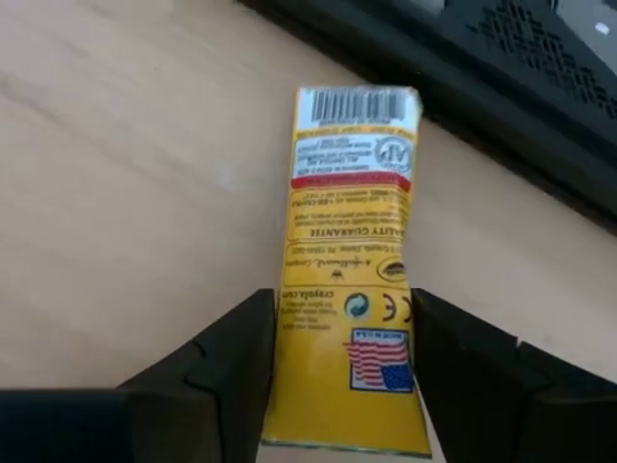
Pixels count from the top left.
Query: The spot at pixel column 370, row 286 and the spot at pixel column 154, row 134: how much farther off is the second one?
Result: 28 mm
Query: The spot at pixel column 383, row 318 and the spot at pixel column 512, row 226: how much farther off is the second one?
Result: 40 mm
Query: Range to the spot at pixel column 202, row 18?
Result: 125 mm
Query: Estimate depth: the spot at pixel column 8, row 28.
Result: 116 mm
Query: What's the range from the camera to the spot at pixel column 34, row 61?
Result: 116 mm
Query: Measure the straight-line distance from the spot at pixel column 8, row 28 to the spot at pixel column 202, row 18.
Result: 55 mm
